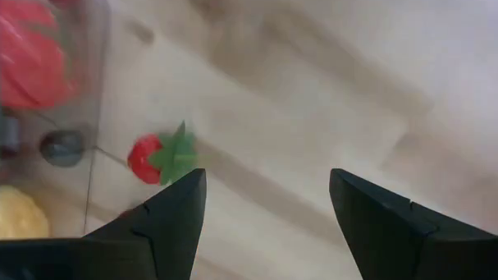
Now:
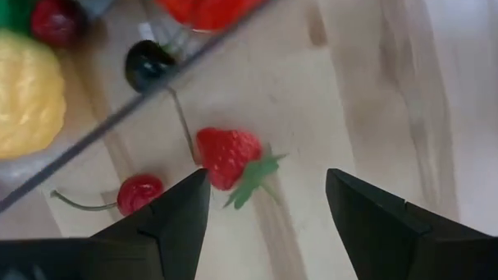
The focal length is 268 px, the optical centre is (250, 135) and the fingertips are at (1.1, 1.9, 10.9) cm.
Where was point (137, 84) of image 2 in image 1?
[67, 163]
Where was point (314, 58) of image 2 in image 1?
[155, 51]
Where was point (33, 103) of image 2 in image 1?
[10, 222]
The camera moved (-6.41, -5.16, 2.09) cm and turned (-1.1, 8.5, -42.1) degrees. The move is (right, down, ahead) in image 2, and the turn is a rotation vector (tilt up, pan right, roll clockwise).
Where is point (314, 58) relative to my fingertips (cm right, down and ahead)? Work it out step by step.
In image 1: (155, 51)
Lens distortion: small
With the camera's turn undone = (155, 51) rotated by (1.1, -8.5, 42.1) degrees = (200, -17)
Shift in x = 200 − 314 = -114 px
Pixels from centre = 200 − 250 = -50 px
Depth = (focal length × move right − pixels from centre × move ahead) / shift = (268 × (-6.41) − (-50) × 2.09) / (-114) = (-1717.88 − (-104.5)) / (-114) = -1613.38 / (-114) = 14.2 cm
Right of the camera = (x − centre x) × depth / focal length = (314 − 250) × 14.2 / 268 = 3.4 cm
Down from the camera = (y − centre y) × depth / focal length = (58 − 135) × 14.2 / 268 = -4.1 cm
From the fingertips = (right, down, depth) − fingertips = (3.4, -4.1, 14.2) − (1.1, 1.9, 10.9) = (2.3, -6.0, 3.3) cm
Between the fingers? no
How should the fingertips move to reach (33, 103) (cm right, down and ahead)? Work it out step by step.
In image 1: (10, 222)
Lens distortion: small
With the camera's turn undone = (10, 222) rotated by (1.1, -8.5, 42.1) degrees = (-65, 1)
Shift in y = 1 − 103 = -102 px
Pixels from centre = 1 − 135 = -134 px
Depth = (focal length × move down − pixels from centre × move ahead) / shift = (268 × (-5.16) − (-134) × 2.09) / (-102) = (-1382.88 − (-280.06)) / (-102) = -1102.82 / (-102) = 10.8 cm
Right of the camera ≈ -8.9 cm
Down from the camera ≈ -1.3 cm
From the fingertips = (right, down, depth) − fingertips = (-8.9, -1.3, 10.8) − (1.1, 1.9, 10.9) = (-10.0, -3.2, -0.1) cm
Between the fingers? no
